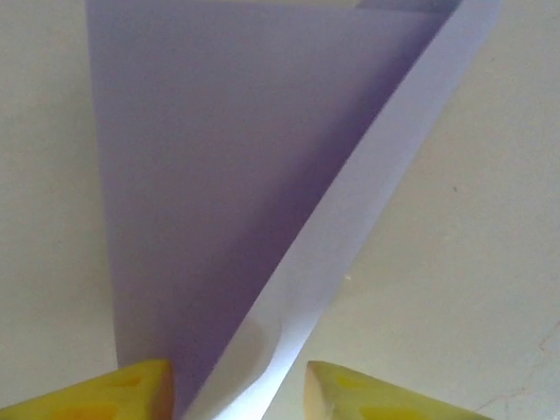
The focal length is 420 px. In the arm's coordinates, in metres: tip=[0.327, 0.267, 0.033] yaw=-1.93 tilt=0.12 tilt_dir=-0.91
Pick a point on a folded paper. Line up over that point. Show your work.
Folded paper: pixel (216, 190)
Going straight down, the gripper lands at: (238, 358)
Gap right in the picture ≈ -0.005 m
Gap up in the picture ≈ 0.041 m
Picture right, in the arm's axes = (cos(yaw), sin(yaw)) = (cos(-1.93), sin(-1.93)) = (-0.352, -0.936)
Picture up, in the arm's axes = (-sin(yaw), cos(yaw)) = (0.936, -0.352)
Move = gap right × picture right + gap up × picture up = -0.005 × (-0.352, -0.936) + 0.041 × (0.936, -0.352) = (0.040, -0.010) m
New position = tip + move = (0.327, 0.267) + (0.040, -0.010) = (0.367, 0.257) m
Length of the move = √(0.040² + (-0.010)²) = 0.041 m
Lined up before moving (within 0.02 m)? 0.041 ≥ 0.02, so no
